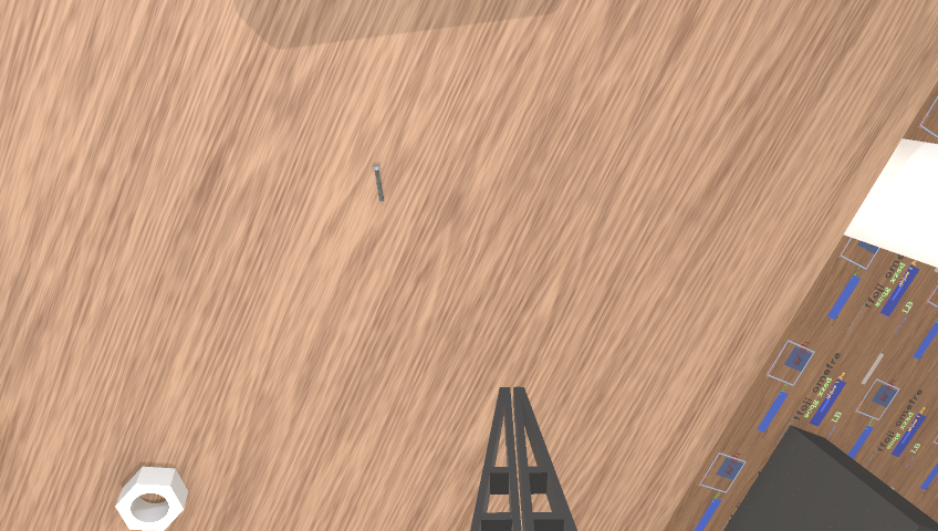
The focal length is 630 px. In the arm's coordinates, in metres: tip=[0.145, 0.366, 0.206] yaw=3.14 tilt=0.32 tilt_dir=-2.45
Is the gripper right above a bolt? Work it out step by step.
Bolt: pixel (378, 181)
Spot straight below the gripper: (396, 199)
Offset right in the image ≈ -0.010 m
Offset up in the image ≈ 0.012 m
Image right, in the arm's axes = (cos(yaw), sin(yaw)) = (cos(3.14), sin(3.14)) = (-1.000, 0.002)
Image up, in the arm's axes = (-sin(yaw), cos(yaw)) = (-0.002, -1.000)
Move = offset right * image right + offset up * image up = -0.010 * (-1.000, 0.002) + 0.012 * (-0.002, -1.000) = (0.010, -0.012) m
Goal = tip + move = (0.145, 0.366) + (0.010, -0.012) = (0.155, 0.354) m
Length of the move = sqrt(0.010^2 + (-0.012)^2) = 0.016 m
Lined up (within 0.02 m)? 0.016 < 0.02, so yes
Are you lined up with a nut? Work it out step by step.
Nut: pixel (148, 511)
Spot straight below the gripper: (396, 199)
Offset right in the image ≈ -0.163 m
Offset up in the image ≈ -0.178 m
Image right, in the arm's axes = (cos(yaw), sin(yaw)) = (cos(3.14), sin(3.14)) = (-1.000, 0.002)
Image up, in the arm's axes = (-sin(yaw), cos(yaw)) = (-0.002, -1.000)
Move = offset right * image right + offset up * image up = -0.163 * (-1.000, 0.002) + (-0.178) * (-0.002, -1.000) = (0.163, 0.178) m
Goal = tip + move = (0.145, 0.366) + (0.163, 0.178) = (0.308, 0.544) m
Length of the move = sqrt(0.163^2 + 0.178^2) = 0.241 m
Lined up (within 0.02 m)? 0.241 >= 0.02, so no
